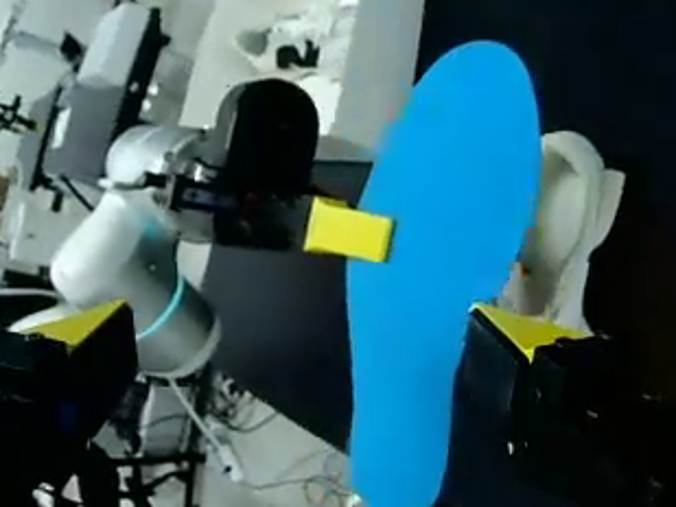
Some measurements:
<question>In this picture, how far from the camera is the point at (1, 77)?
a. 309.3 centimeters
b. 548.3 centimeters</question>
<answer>a.</answer>
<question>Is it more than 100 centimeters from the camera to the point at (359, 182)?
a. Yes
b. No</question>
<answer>b.</answer>
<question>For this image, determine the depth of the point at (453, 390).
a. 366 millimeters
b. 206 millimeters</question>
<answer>b.</answer>
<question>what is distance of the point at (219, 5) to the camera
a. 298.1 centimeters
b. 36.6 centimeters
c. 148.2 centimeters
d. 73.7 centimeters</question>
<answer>d.</answer>
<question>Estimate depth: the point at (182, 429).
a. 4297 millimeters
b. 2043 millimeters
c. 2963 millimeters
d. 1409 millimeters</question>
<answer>b.</answer>
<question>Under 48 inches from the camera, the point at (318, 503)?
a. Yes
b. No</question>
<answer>b.</answer>
